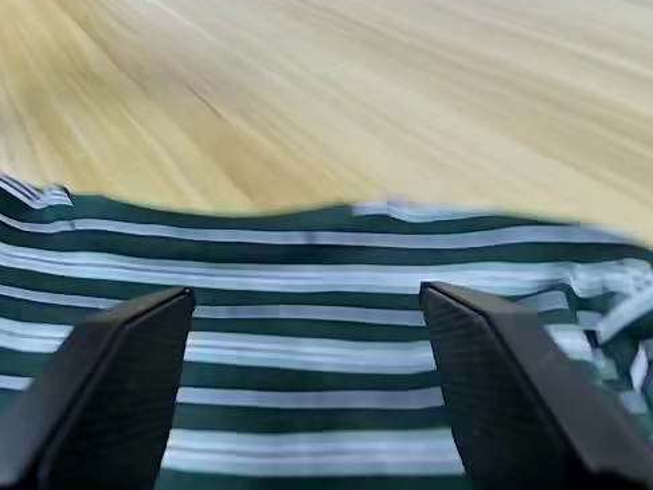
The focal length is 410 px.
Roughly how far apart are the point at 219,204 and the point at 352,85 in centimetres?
13.1

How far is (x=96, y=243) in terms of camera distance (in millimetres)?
180

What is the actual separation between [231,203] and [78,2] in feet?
1.189

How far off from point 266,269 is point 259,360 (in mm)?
39

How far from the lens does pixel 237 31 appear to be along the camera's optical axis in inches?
13.19

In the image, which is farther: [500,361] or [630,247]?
[630,247]

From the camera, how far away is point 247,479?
0.119 m

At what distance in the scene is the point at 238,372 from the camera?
0.455 feet

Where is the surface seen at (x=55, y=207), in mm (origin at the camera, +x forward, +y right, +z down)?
(195, -130, -18)

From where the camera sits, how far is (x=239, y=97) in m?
0.265

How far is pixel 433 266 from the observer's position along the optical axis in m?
0.163

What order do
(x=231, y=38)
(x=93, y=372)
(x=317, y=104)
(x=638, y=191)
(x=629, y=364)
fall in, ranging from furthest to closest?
(x=231, y=38) → (x=317, y=104) → (x=638, y=191) → (x=629, y=364) → (x=93, y=372)

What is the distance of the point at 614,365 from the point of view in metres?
0.134

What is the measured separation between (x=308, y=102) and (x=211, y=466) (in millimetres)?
208

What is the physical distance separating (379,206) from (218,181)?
0.083m

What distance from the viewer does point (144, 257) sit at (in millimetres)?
175

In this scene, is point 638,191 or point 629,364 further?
point 638,191

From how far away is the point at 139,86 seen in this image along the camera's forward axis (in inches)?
11.12

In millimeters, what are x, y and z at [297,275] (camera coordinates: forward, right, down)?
(164, -12, 12)

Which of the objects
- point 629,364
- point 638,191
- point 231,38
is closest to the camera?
point 629,364

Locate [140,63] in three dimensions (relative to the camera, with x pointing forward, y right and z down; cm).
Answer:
(30.7, -14.0, -13.6)

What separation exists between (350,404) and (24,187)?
0.637 ft

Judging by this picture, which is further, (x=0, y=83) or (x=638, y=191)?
(x=0, y=83)
